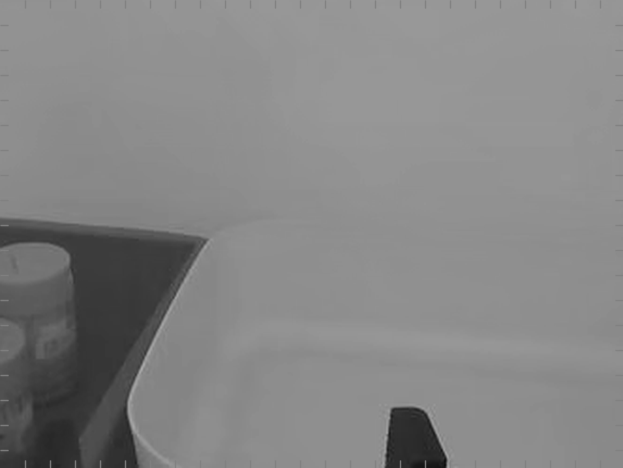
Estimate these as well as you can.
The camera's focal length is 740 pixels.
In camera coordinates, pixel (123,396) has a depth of 12.1 inches.
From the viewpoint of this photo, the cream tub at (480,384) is 17.8 inches away.
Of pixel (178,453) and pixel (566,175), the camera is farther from pixel (566,175).
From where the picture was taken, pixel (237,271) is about 18.1 inches away.
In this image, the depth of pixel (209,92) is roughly 19.9 inches.
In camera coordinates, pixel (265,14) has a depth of 18.9 inches.
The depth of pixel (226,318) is 17.9 inches.
